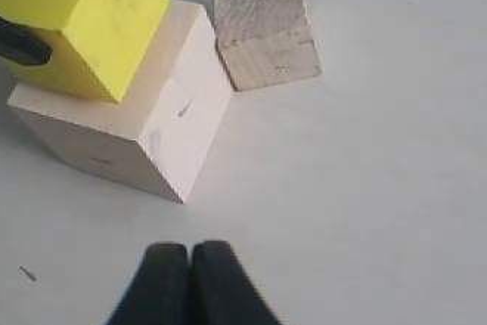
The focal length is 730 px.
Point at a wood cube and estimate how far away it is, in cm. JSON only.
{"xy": [148, 141], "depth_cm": 34.6}
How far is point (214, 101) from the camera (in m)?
0.408
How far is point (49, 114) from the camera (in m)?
0.363
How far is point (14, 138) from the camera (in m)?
0.464
